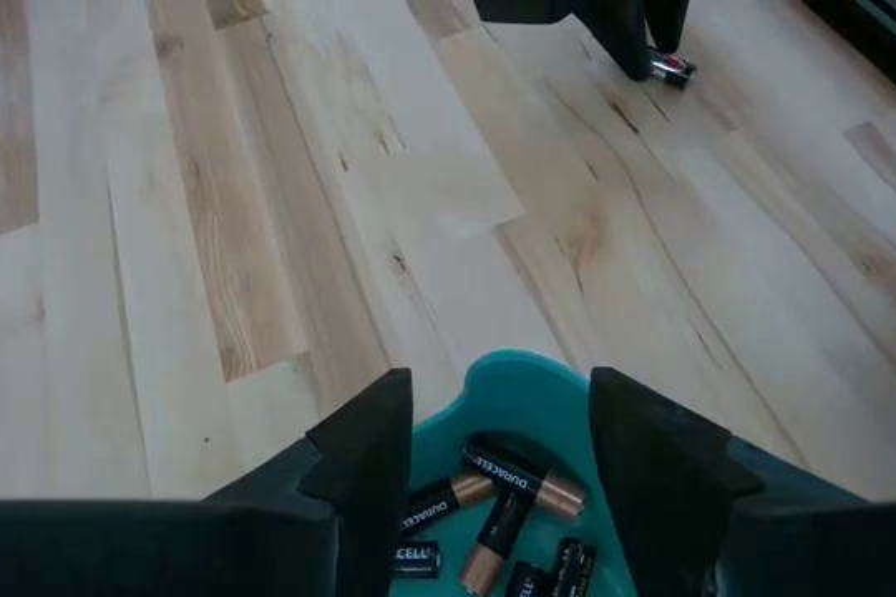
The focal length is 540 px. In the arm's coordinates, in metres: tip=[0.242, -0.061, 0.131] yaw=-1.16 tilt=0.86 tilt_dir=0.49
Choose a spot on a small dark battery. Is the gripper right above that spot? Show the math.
Small dark battery: at (417, 556)
Where the gripper would land: (502, 489)
Offset right in the picture ≈ -0.035 m
Offset up in the picture ≈ -0.024 m
Picture right, in the arm's axes = (cos(yaw), sin(yaw)) = (cos(-1.16), sin(-1.16)) = (0.399, -0.917)
Picture up, in the arm's axes = (-sin(yaw), cos(yaw)) = (0.917, 0.399)
Move = offset right × picture right + offset up × picture up = -0.035 × (0.399, -0.917) + (-0.024) × (0.917, 0.399) = (-0.036, 0.023) m
Goal = tip + move = (0.242, -0.061) + (-0.036, 0.023) = (0.206, -0.038) m
Distance to move = √((-0.036)² + 0.023²) = 0.043 m
Lined up (within 0.02 m)? 0.043 ≥ 0.02, so no
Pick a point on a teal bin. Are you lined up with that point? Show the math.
Teal bin: at (525, 397)
Where the gripper would land: (502, 489)
Offset right in the picture ≈ 0.009 m
Offset up in the picture ≈ 0.025 m
Picture right, in the arm's axes = (cos(yaw), sin(yaw)) = (cos(-1.16), sin(-1.16)) = (0.399, -0.917)
Picture up, in the arm's axes = (-sin(yaw), cos(yaw)) = (0.917, 0.399)
Move = offset right × picture right + offset up × picture up = 0.009 × (0.399, -0.917) + 0.025 × (0.917, 0.399) = (0.027, 0.002) m
Goal = tip + move = (0.242, -0.061) + (0.027, 0.002) = (0.269, -0.059) m
Distance to move = √(0.027² + 0.002²) = 0.027 m
Lined up (within 0.02 m)? 0.027 ≥ 0.02, so no
